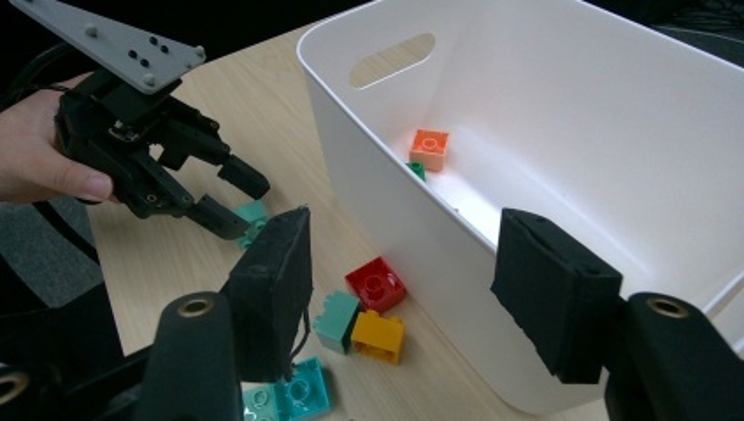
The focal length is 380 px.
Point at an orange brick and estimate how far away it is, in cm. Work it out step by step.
Position in the image: (429, 149)
Edges: (412, 148), (445, 152)
Size in the image = sqrt((445 - 412)^2 + (152 - 148)^2) = 33 px
True size: about 3.1 cm
Depth = focal length * true size / size in the image = 380 * 3.1 / 33 = 35.7 cm
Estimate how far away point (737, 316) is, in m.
0.20
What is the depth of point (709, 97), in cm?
21.3
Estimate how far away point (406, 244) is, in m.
0.22
